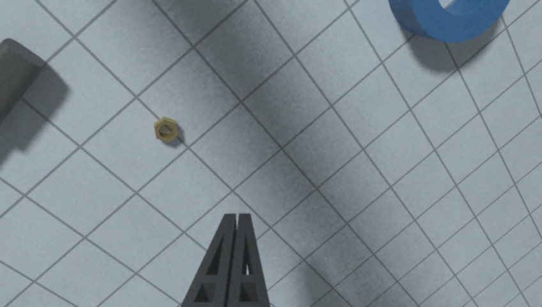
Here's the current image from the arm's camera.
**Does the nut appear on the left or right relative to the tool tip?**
Left

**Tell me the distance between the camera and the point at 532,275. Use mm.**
Approx. 310 mm

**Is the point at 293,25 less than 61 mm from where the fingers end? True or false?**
False

